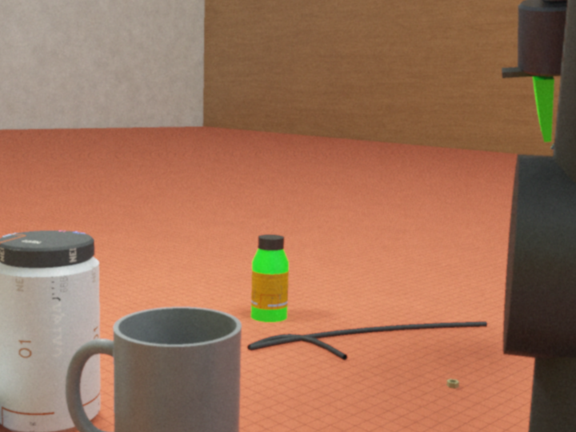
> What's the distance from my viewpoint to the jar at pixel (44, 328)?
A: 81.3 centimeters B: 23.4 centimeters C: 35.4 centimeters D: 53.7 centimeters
D
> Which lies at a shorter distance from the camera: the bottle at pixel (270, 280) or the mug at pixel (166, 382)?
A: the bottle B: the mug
B
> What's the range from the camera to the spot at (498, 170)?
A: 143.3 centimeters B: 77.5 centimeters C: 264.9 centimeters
C
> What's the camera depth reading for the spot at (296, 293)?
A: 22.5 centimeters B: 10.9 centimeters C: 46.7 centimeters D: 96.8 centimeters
D
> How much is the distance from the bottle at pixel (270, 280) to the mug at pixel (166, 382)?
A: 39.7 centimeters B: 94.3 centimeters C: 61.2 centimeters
A
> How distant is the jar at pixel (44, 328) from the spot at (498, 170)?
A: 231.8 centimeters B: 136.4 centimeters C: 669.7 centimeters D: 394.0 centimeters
A
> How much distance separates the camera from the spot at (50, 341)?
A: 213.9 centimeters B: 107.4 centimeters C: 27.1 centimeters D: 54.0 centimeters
D
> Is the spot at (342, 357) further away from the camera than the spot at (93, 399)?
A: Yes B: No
A
